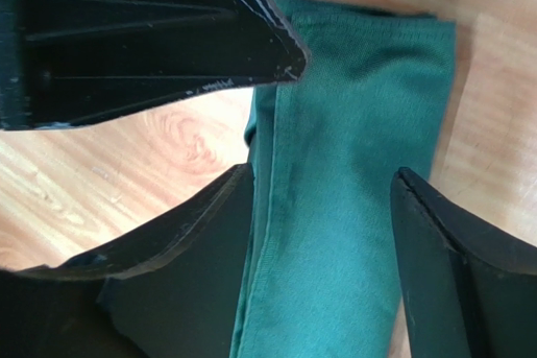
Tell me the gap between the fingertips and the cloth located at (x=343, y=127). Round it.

Looks like 5 centimeters.

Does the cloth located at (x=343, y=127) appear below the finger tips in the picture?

No.

